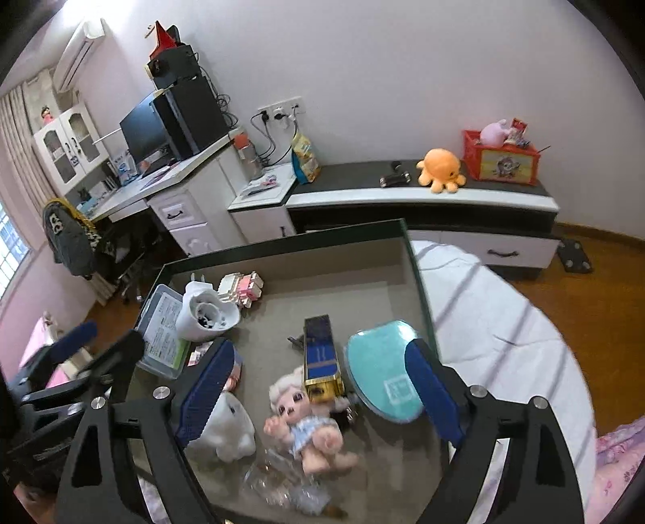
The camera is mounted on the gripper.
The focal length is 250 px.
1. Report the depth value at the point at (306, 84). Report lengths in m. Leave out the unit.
0.902
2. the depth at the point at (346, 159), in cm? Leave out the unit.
116.3
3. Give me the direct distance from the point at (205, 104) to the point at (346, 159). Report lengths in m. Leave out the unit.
0.776
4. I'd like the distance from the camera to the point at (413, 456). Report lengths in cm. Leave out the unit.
12.7
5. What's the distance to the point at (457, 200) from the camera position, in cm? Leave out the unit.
77.5
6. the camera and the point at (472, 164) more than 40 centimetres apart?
yep
